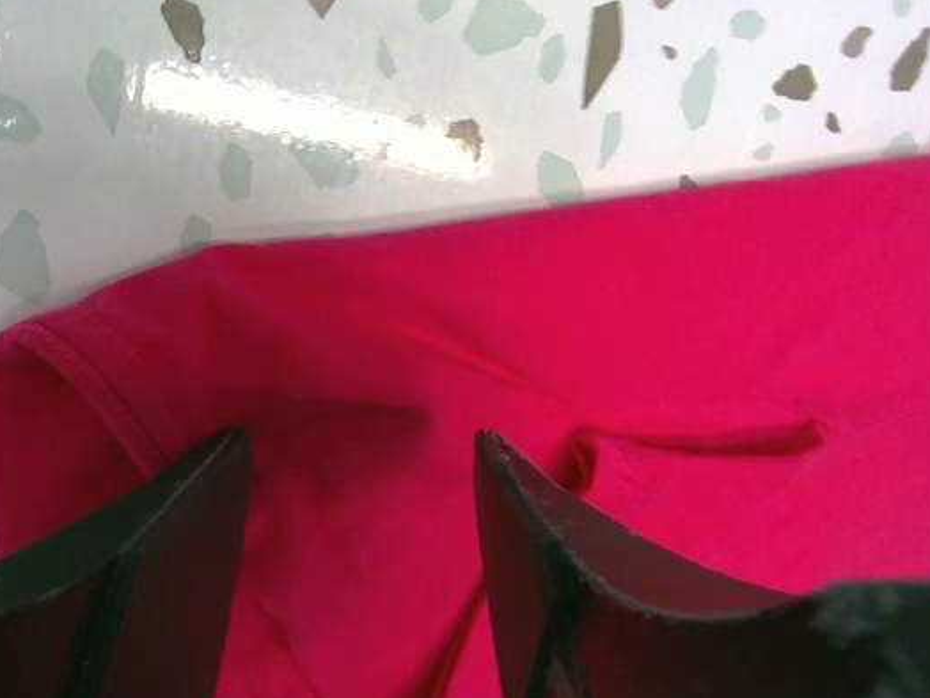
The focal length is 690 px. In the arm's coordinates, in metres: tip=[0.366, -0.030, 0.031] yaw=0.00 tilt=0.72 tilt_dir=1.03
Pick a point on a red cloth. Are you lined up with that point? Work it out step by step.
Red cloth: pixel (739, 341)
Going straight down, the gripper lands at: (338, 422)
Gap right in the picture ~ 0.142 m
Gap up in the picture ~ 0.002 m
Picture right, in the arm's axes = (cos(yaw), sin(yaw)) = (cos(0.00), sin(0.00)) = (1.000, 0.000)
Picture up, in the arm's axes = (-sin(yaw), cos(yaw)) = (0.000, 1.000)
Move = gap right * picture right + gap up * picture up = 0.142 * (1.000, 0.000) + 0.002 * (0.000, 1.000) = (0.142, 0.002) m
Goal = tip + move = (0.366, -0.030) + (0.142, 0.002) = (0.508, -0.028) m
Distance to move = sqrt(0.142**2 + 0.002**2) = 0.142 m
Lined up (within 0.02 m)? 0.142 >= 0.02, so no
